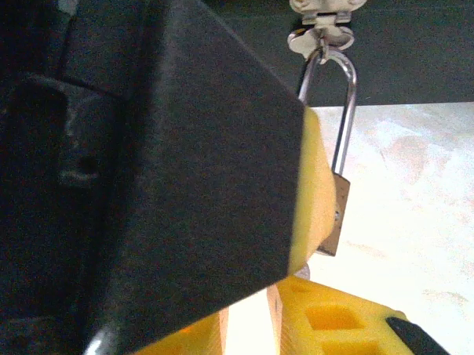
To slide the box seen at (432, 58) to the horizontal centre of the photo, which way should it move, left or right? Left
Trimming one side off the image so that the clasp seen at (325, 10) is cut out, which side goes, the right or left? Right
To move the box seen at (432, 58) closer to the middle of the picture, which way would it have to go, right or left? Left
